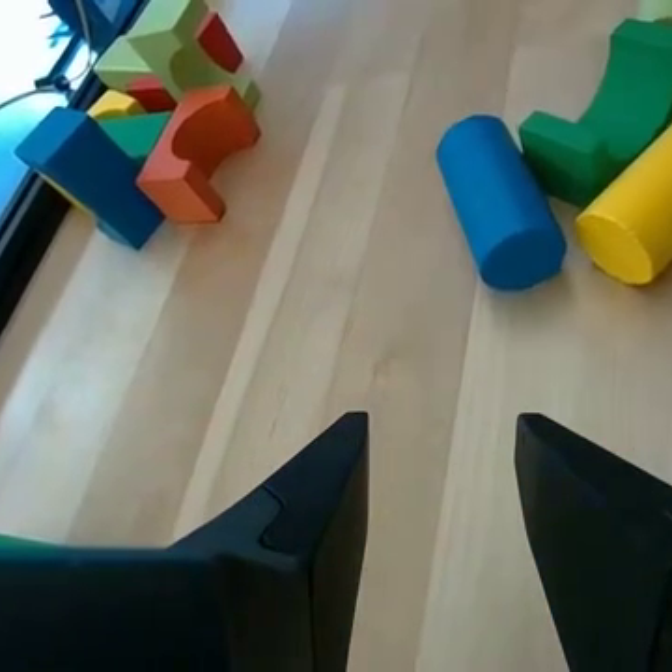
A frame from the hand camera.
Q1. A robot ignoring depth compares the image sizes of the blue cylinder at (503, 208) and the red arch block at (211, 129). Would it underestimate or overestimate the true size of the red arch block at (211, 129) relative to the blue cylinder at (503, 208)?
1. overestimate
2. underestimate
A1. 2.

Q2. Someone named the side of the blue cylinder at (503, 208) that the red arch block at (211, 129) is on and got it wrong. Which side did they name, right or left?
1. left
2. right
A2. 2.

Q3. If the red arch block at (211, 129) and the blue cylinder at (503, 208) swapped places, would the red arch block at (211, 129) end up farther from the camera than it is now?
1. yes
2. no
A3. 2.

Q4. Is the red arch block at (211, 129) the wrong answer to 'which is more to the right in this image, the red arch block at (211, 129) or the blue cylinder at (503, 208)?'
1. yes
2. no
A4. 1.

